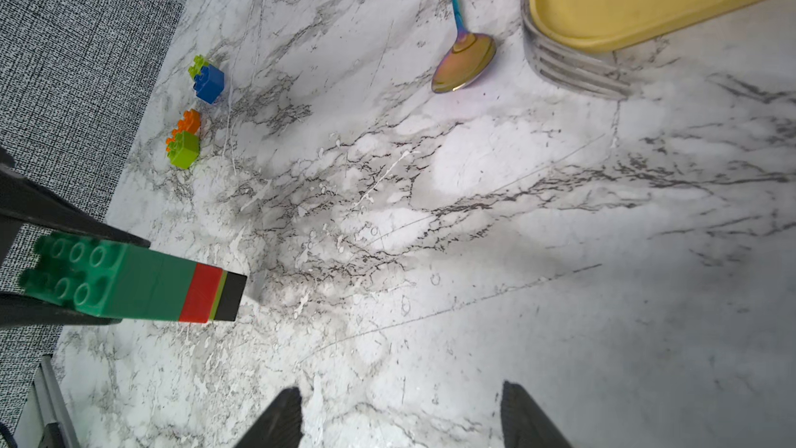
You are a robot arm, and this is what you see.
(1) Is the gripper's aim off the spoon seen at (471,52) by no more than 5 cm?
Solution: No
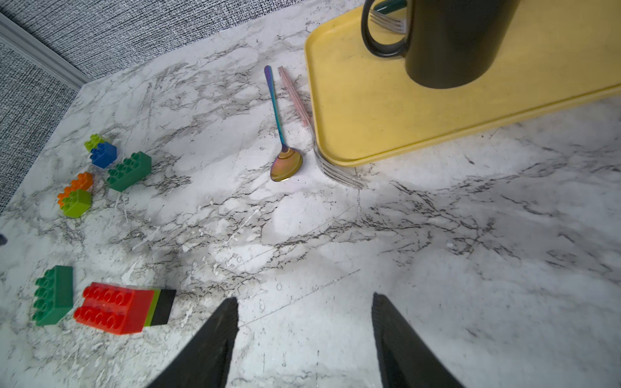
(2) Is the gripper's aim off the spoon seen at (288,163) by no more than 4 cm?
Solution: Yes
